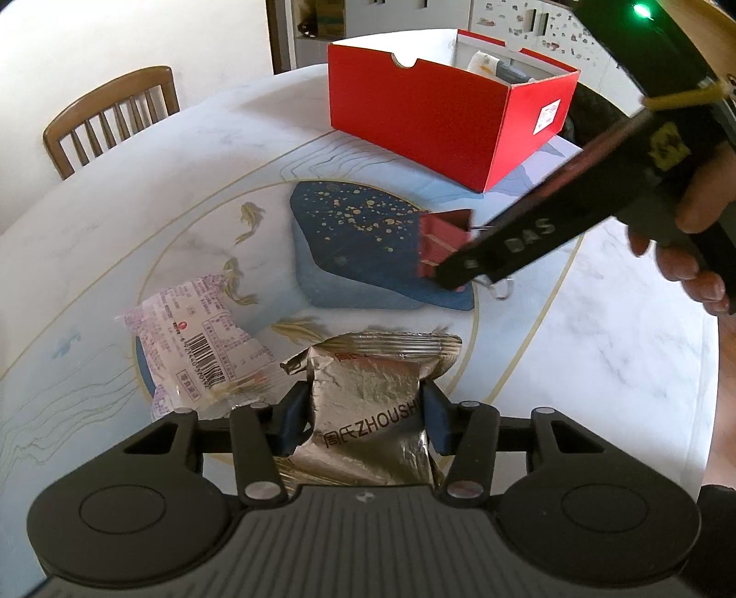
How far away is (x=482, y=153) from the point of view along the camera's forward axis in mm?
266

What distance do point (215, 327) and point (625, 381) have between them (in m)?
0.263

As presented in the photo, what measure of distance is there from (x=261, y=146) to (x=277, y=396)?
0.294 m

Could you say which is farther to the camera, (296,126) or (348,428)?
(296,126)

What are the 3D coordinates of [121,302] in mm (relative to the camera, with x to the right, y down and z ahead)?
(-196, -8, 225)

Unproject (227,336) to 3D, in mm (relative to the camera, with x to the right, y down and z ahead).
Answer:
(-69, 12, 161)

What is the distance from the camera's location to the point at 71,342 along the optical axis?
0.202 m

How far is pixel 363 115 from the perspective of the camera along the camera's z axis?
32.4cm

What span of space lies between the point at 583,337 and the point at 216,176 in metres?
0.362

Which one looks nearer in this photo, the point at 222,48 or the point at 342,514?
the point at 342,514

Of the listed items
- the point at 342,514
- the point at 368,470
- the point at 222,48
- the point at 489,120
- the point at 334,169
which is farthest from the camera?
the point at 222,48

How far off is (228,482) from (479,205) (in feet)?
0.937

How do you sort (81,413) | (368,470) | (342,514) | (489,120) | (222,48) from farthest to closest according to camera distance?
(222,48) > (489,120) > (81,413) > (368,470) > (342,514)

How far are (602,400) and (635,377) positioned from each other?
0.042 metres

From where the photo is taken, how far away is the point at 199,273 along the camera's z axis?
241 mm

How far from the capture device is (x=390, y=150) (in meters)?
0.336

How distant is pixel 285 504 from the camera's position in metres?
0.057

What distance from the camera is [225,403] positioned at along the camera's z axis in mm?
165

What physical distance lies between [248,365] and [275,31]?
3.209 meters

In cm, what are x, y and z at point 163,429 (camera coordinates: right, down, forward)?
(-5.7, 3.3, 8.2)

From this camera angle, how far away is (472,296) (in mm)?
231

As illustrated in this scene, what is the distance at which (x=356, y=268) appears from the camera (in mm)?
243

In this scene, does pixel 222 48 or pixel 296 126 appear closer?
pixel 296 126
